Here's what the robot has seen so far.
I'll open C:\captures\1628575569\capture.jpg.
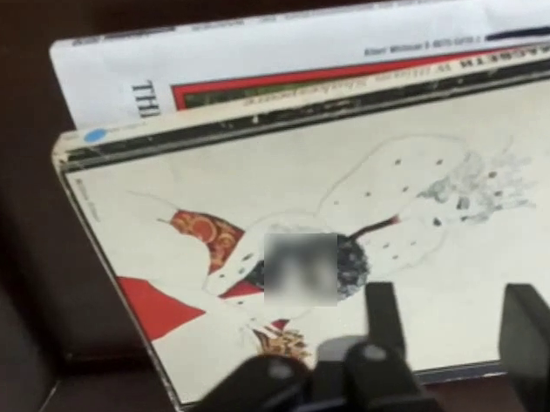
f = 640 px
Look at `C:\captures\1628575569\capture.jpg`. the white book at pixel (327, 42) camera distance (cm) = 17.3
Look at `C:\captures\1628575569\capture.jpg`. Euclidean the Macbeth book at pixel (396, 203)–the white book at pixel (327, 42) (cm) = 4.8
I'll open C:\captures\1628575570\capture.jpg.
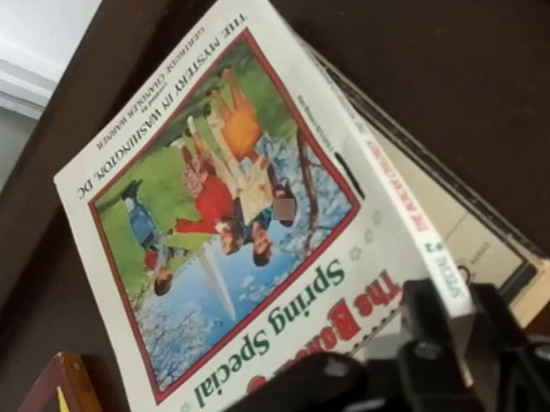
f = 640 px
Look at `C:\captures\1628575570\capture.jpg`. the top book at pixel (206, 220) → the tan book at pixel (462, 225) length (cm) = 10.1
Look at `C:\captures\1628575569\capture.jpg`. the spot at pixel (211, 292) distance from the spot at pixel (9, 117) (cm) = 8.8
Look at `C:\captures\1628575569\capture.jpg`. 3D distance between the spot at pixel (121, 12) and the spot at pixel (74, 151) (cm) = 4.8
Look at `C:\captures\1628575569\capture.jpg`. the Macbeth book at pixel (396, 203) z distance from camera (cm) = 17.9
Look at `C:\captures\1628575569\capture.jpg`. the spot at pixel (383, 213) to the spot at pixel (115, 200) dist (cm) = 7.5
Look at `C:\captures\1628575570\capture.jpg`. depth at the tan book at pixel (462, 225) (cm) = 20.3
